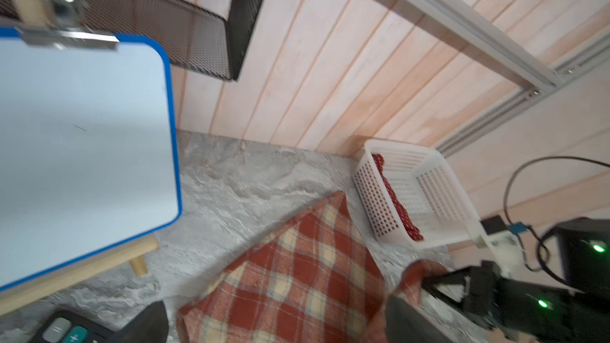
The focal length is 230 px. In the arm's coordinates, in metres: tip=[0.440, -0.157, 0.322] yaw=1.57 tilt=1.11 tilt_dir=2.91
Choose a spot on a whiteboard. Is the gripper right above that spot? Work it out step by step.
Whiteboard: at (59, 128)
Spot straight below the gripper: (187, 334)
Gap right in the picture ≈ -0.145 m
Gap up in the picture ≈ 0.121 m
Picture right, in the arm's axes = (cos(yaw), sin(yaw)) = (cos(1.57), sin(1.57)) = (0.001, 1.000)
Picture up, in the arm's axes = (-sin(yaw), cos(yaw)) = (-1.000, 0.001)
Move = gap right · picture right + gap up · picture up = -0.145 · (0.001, 1.000) + 0.121 · (-1.000, 0.001) = (-0.121, -0.145) m
Target = tip + move = (0.440, -0.157) + (-0.121, -0.145) = (0.319, -0.302) m
Distance to move = √((-0.121)² + (-0.145)²) = 0.189 m
Lined up (within 0.02 m)? 0.189 ≥ 0.02, so no
